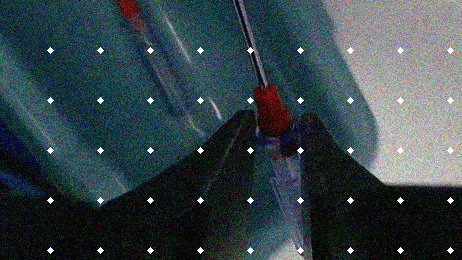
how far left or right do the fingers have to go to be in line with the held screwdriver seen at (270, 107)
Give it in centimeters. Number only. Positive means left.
+0.1

